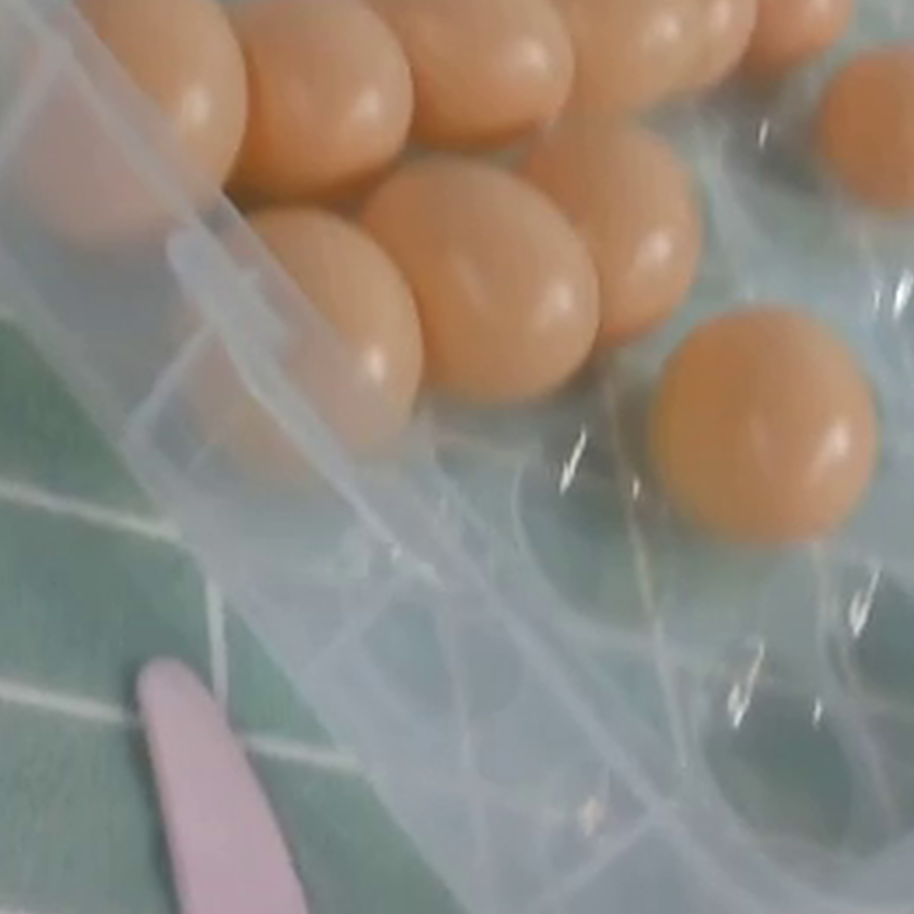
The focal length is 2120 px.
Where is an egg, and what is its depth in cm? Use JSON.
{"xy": [495, 260], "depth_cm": 37.1}
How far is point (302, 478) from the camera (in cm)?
31.1
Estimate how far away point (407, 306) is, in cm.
35.9
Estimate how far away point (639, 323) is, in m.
0.39
